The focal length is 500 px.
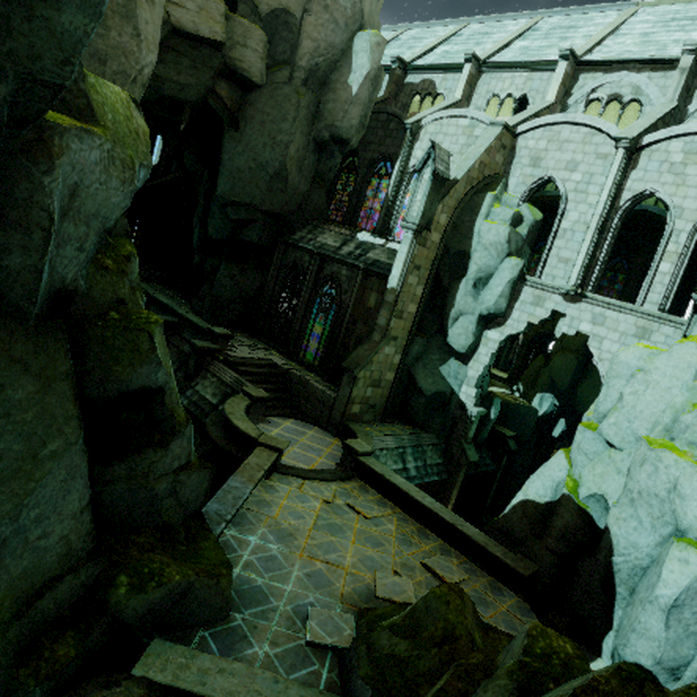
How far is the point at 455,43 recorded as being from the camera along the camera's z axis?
33.4 m

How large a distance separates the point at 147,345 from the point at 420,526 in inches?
422

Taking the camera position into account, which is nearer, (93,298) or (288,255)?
(93,298)

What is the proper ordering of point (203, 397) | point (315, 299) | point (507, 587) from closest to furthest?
point (507, 587) → point (203, 397) → point (315, 299)

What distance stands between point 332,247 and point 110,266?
16.1 metres

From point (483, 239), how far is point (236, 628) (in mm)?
17967

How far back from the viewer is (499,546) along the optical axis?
14875 mm

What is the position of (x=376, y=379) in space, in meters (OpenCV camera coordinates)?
(1.35, 1.41, 22.57)

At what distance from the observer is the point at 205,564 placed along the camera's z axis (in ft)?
34.0

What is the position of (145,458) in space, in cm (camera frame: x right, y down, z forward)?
(-384, 211, 1007)

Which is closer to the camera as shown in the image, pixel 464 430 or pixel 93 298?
pixel 93 298

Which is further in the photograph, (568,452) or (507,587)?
(568,452)

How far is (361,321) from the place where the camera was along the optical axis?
77.9 feet

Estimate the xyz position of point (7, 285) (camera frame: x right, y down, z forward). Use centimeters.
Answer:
(-476, -89, 756)

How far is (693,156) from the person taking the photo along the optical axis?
17906mm

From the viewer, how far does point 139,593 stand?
8851 millimetres

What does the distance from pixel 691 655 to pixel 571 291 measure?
44.0 feet

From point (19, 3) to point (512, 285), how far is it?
19.3 meters

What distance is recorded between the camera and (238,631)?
994 centimetres

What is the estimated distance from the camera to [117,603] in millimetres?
8730

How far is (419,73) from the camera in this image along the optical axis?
1266 inches

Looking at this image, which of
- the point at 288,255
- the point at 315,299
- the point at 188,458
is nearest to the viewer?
the point at 188,458

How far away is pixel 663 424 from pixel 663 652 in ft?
17.4
